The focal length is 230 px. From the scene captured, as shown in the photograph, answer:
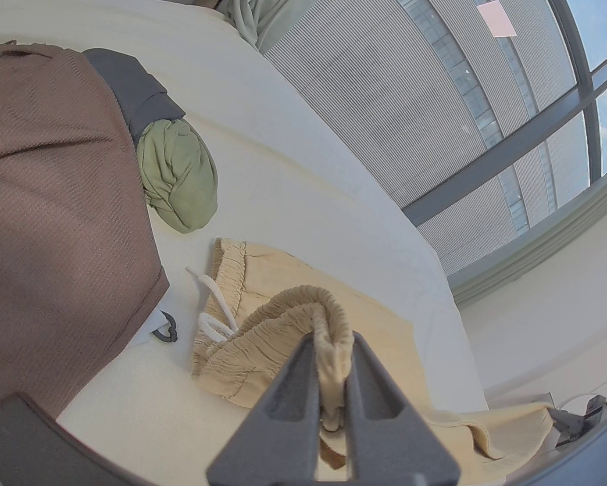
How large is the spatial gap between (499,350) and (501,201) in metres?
1.179

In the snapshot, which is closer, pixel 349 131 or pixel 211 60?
pixel 211 60

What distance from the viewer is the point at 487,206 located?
1.269m

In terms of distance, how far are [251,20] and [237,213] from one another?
928mm

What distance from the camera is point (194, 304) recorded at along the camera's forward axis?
20.5 cm

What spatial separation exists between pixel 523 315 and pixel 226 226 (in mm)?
2183

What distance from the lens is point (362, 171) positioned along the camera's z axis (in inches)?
38.34

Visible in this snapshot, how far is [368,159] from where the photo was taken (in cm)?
123.7

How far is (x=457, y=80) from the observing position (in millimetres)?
853

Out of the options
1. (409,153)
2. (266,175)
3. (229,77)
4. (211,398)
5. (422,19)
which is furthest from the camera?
(409,153)

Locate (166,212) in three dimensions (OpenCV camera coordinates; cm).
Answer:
(-14.0, -2.8, 21.4)

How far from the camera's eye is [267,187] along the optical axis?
371 millimetres

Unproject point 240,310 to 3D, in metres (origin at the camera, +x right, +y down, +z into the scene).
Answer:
(-0.059, 0.064, 0.210)

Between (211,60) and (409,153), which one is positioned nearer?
(211,60)

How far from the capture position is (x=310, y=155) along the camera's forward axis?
0.574 metres

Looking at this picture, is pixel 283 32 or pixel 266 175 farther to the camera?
pixel 283 32

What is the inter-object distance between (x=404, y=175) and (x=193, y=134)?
1.308 meters

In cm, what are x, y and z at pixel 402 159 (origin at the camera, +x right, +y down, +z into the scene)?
(58.2, -49.0, 120.4)

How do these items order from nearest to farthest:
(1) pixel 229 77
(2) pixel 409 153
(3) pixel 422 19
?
1. (1) pixel 229 77
2. (3) pixel 422 19
3. (2) pixel 409 153

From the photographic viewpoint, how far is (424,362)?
0.464 m

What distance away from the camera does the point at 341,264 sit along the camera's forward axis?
423mm

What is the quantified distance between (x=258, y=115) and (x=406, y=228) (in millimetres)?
905

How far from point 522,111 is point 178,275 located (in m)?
1.787
